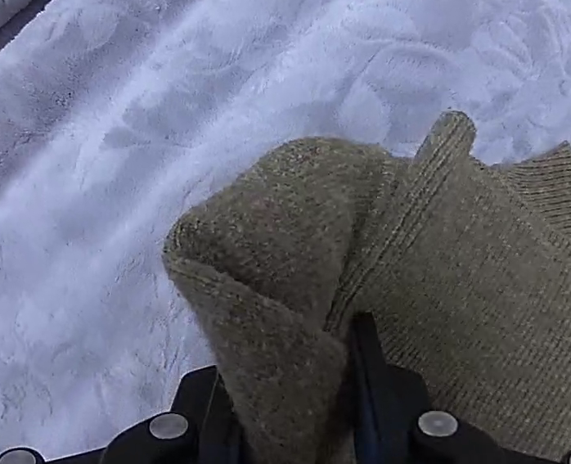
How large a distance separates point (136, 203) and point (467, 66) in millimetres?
159

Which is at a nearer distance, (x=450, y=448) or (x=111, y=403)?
(x=450, y=448)

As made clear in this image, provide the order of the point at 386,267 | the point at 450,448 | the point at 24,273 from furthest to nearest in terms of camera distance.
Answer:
the point at 24,273 > the point at 386,267 > the point at 450,448

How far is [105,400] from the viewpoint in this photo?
218 mm

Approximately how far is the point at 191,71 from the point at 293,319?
16.4 cm

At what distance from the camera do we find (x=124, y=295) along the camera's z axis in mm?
222

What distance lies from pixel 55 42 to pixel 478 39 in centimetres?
21.5

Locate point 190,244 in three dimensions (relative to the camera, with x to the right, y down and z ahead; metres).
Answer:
(-0.020, 0.003, 0.104)

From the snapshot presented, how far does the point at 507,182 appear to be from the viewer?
0.169 m

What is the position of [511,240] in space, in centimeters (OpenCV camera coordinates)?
(7.6, 0.3, 15.8)

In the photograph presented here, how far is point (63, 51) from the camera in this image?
243 millimetres

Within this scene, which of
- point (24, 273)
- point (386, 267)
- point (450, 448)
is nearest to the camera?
point (450, 448)

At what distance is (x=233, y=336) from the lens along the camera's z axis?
9.5 centimetres

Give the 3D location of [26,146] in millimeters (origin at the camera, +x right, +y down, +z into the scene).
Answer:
(-146, -47, 255)

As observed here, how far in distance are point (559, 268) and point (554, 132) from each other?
54 mm

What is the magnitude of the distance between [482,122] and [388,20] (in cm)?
5.8

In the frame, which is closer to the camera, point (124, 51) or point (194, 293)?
point (194, 293)

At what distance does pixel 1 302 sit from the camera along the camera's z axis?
0.243 meters

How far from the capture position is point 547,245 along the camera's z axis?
0.163 meters

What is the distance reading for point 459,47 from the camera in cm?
19.0

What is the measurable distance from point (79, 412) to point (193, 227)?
16.8 cm

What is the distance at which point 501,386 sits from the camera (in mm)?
160

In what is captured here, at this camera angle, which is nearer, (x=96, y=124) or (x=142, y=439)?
(x=142, y=439)
